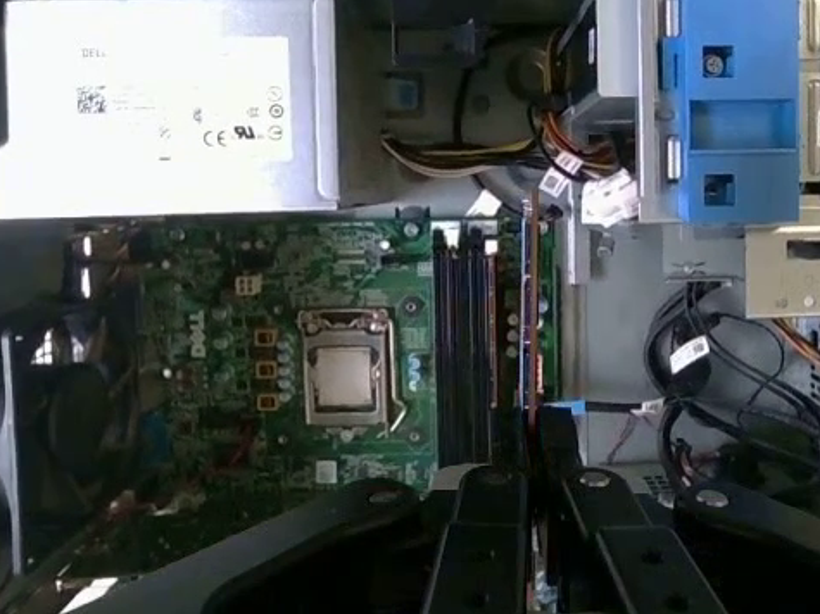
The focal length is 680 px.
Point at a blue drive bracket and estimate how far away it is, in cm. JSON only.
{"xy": [729, 78], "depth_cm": 22.8}
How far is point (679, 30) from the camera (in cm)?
23.3
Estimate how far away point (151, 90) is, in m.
0.24
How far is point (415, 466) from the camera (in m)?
0.39
